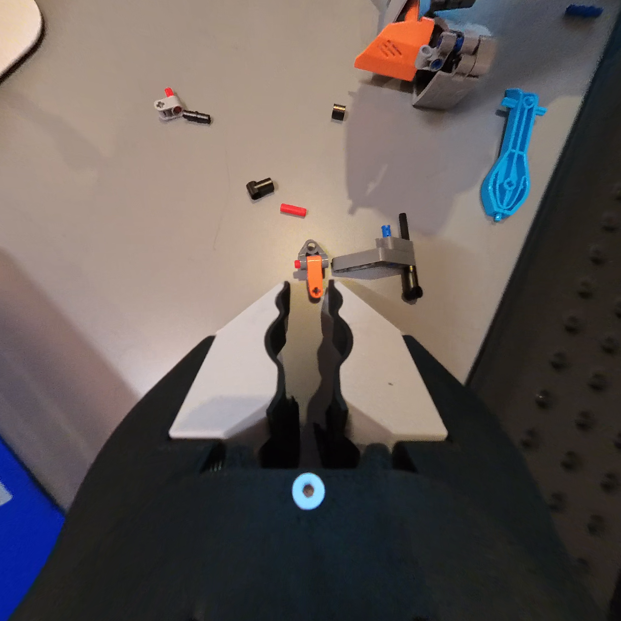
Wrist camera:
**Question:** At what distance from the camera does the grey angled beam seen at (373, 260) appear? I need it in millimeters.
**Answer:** 145

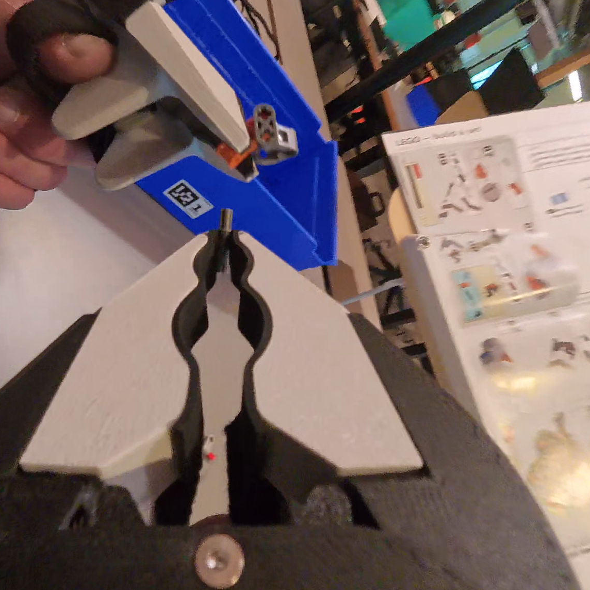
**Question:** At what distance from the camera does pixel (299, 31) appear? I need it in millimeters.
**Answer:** 989

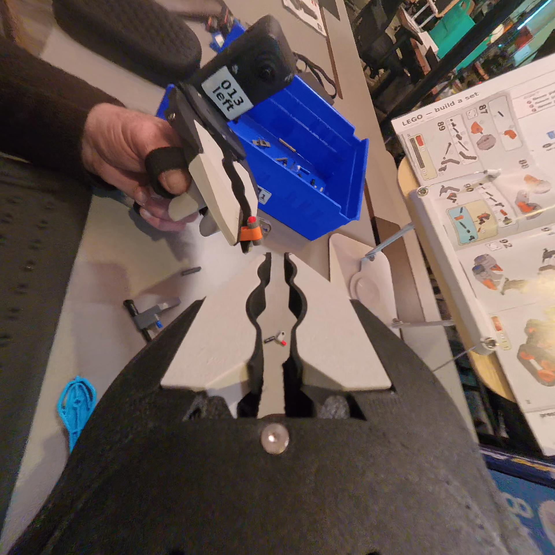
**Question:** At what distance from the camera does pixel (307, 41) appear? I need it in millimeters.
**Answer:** 718

